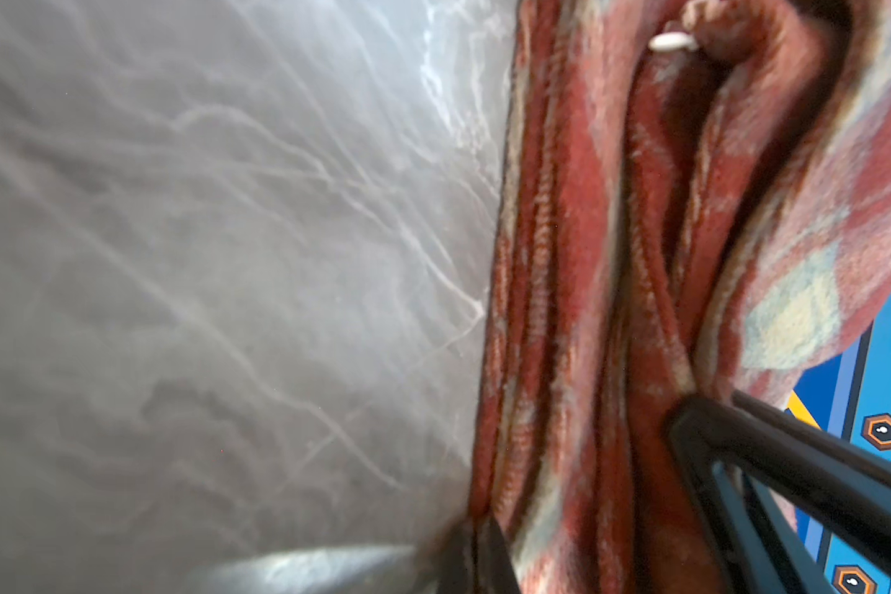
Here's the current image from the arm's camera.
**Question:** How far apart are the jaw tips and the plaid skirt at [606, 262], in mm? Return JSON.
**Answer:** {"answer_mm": 67}

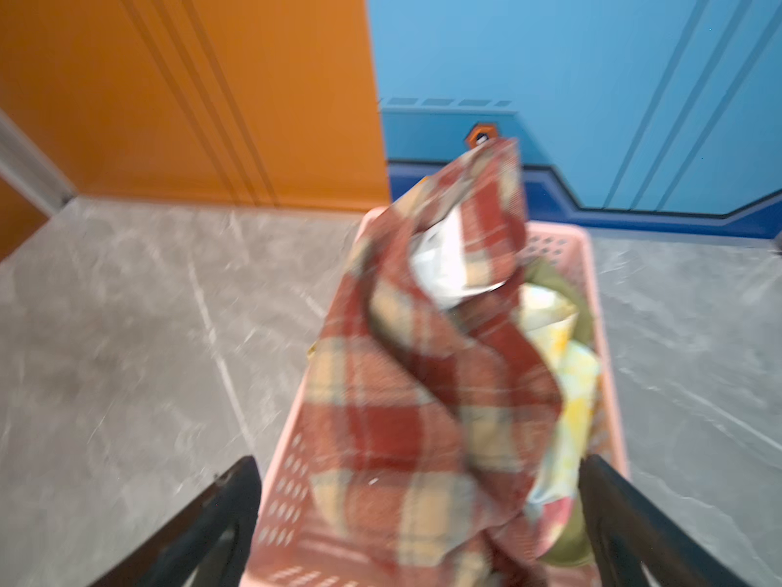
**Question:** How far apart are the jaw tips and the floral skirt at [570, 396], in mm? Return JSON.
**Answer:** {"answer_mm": 204}

